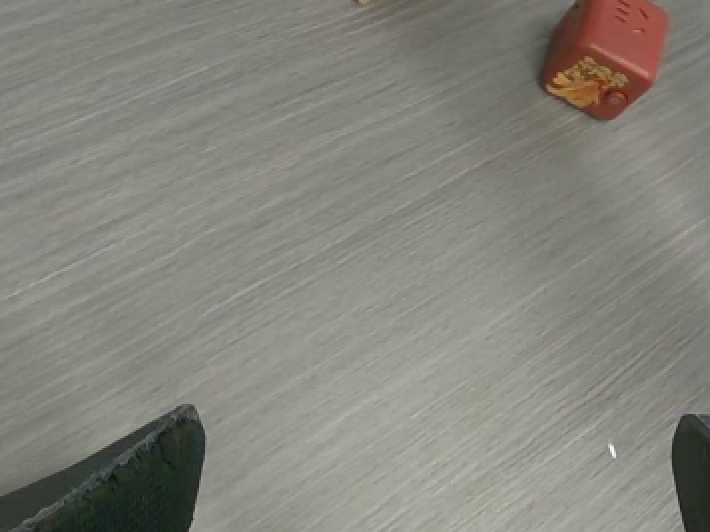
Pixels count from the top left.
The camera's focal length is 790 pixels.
- Give the depth of the red cube at pixel (x=607, y=48) relative to the camera. (Unit: centimetres)
- 46.0 cm
- Please tell me the depth of the surface at (x=112, y=409) as seen from the camera. (Unit: centimetres)
- 38.4 cm
- Less than 24 cm between the lens and the surface at (x=118, y=198)? Reply YES or NO.
- NO
- What distance separates the surface at (x=681, y=202) from the camera? (Unit: centimetres)
- 51.2 cm
